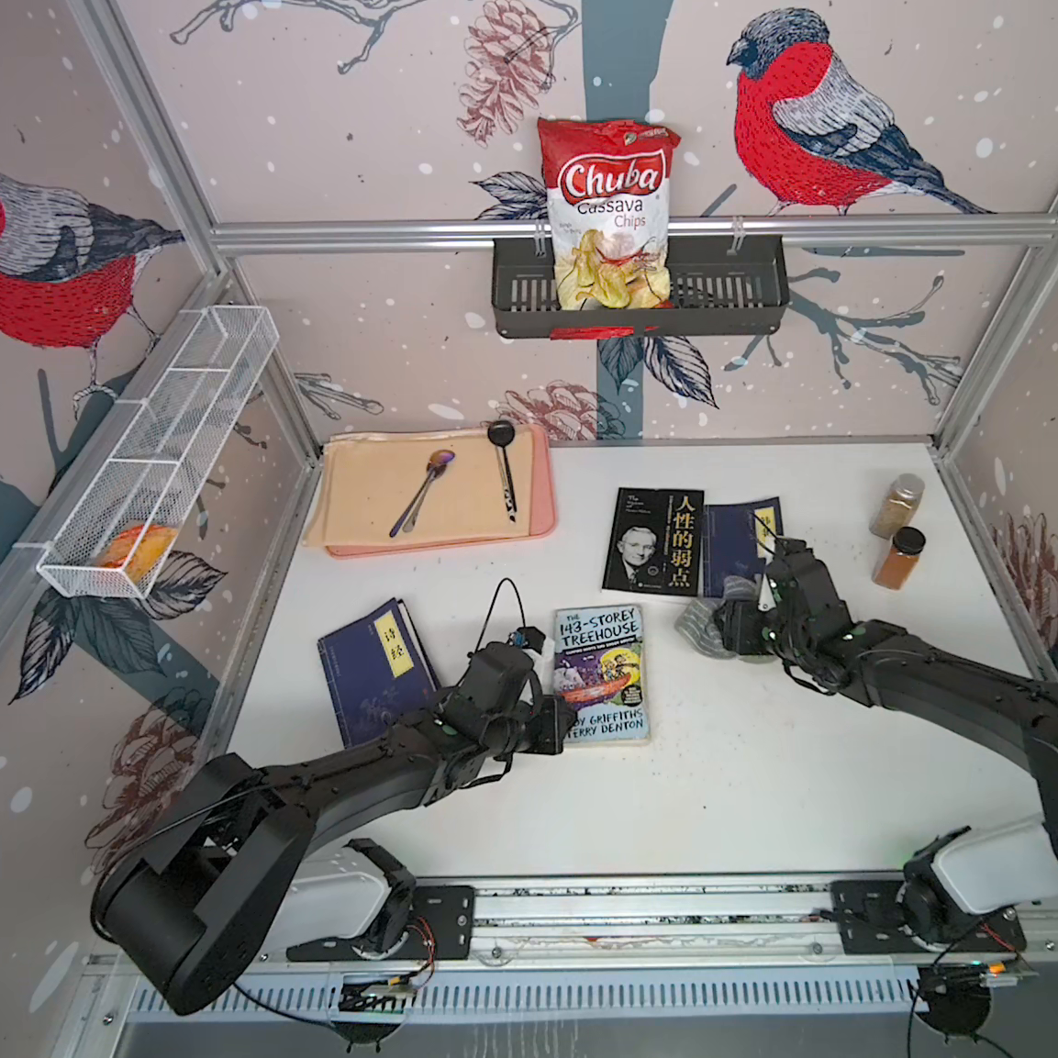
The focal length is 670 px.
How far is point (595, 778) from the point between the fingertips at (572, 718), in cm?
8.0
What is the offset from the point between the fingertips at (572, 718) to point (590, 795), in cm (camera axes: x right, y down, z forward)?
2.4, 9.4, -1.4
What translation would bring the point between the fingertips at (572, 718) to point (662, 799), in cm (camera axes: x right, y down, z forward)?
11.5, 9.2, -3.1
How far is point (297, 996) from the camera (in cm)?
70.9
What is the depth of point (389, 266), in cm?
102.6
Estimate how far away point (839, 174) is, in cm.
92.8
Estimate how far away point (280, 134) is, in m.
0.868
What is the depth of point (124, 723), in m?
0.808
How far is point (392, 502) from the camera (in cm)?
115.2
